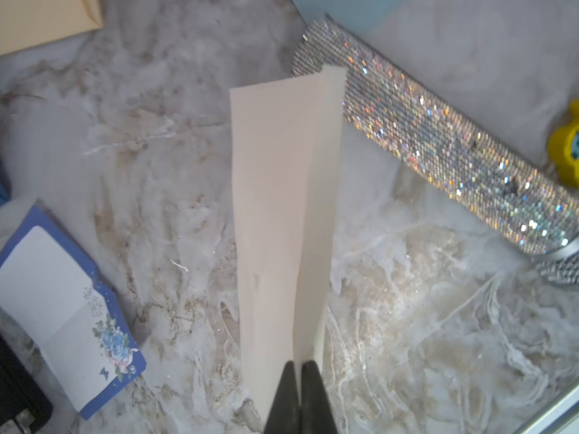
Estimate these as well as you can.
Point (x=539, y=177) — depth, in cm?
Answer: 14.1 centimetres
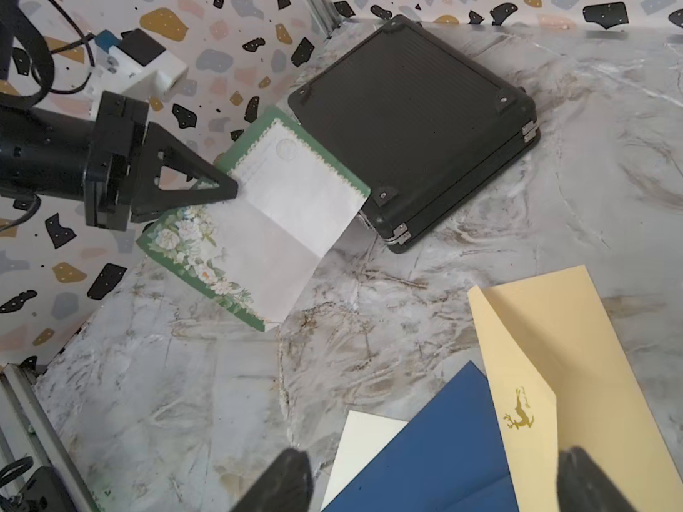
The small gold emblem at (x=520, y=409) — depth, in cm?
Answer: 28.7 centimetres
